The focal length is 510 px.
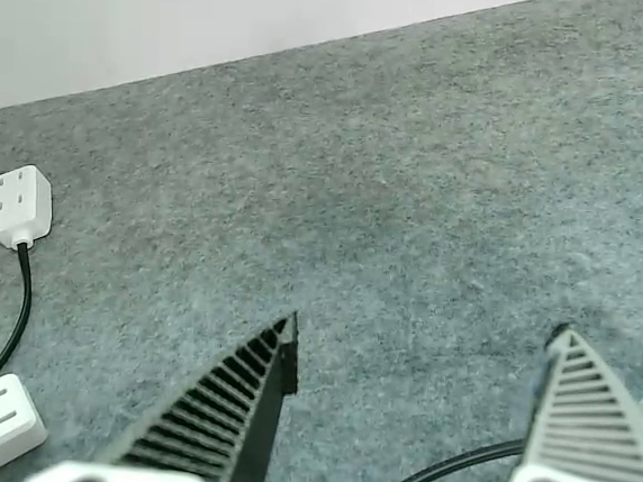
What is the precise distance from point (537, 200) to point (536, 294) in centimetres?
6.2

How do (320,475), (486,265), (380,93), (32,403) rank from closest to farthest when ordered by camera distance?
1. (320,475)
2. (32,403)
3. (486,265)
4. (380,93)

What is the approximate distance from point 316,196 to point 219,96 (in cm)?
14.2

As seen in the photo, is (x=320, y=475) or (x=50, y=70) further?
(x=50, y=70)

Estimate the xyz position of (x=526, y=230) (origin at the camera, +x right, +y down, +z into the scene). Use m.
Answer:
(0.103, -0.005, 0.257)

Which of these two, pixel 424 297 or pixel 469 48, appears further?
pixel 469 48

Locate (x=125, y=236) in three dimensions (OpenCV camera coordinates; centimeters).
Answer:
(-11.3, -0.3, 29.4)

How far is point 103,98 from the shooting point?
0.406 metres

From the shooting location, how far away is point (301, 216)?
285 mm

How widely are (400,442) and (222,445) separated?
125 millimetres

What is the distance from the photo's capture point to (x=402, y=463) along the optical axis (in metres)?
0.189

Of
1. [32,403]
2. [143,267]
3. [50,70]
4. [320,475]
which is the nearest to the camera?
[320,475]

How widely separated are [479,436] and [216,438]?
5.33 inches

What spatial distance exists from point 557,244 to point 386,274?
8.4cm

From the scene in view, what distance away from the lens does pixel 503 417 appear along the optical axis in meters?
0.196

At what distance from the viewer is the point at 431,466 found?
0.183 metres

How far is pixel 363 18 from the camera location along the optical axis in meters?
0.412

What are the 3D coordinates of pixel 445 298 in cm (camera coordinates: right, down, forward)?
(5.8, 2.7, 23.6)

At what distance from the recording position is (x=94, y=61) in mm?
402

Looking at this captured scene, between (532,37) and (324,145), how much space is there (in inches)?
7.33

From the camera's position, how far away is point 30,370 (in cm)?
24.0

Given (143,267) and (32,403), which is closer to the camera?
(32,403)

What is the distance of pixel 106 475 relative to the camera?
0.244ft
